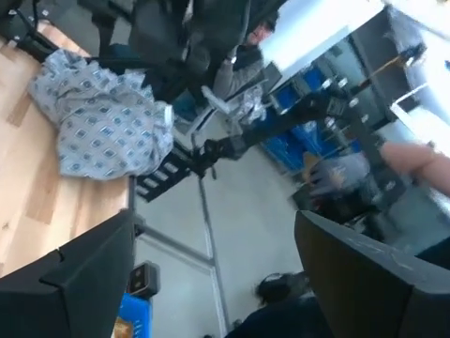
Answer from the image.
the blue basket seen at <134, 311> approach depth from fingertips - 24cm.
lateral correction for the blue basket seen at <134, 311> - Left.
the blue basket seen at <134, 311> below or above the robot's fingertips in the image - Below.
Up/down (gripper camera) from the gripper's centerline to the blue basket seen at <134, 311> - Down.
